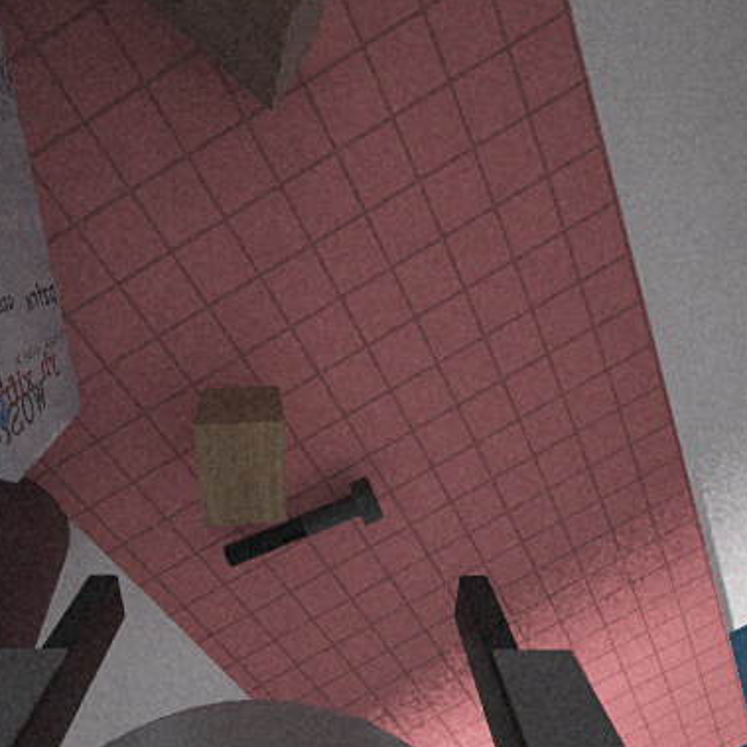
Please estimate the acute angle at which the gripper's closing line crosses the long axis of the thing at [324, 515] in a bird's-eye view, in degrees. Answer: 21
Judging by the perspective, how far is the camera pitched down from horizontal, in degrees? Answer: 67
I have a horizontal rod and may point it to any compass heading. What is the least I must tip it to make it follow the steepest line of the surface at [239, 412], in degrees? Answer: 89
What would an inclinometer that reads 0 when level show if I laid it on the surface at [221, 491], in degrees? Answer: 0
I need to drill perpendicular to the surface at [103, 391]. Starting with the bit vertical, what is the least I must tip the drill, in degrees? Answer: 0
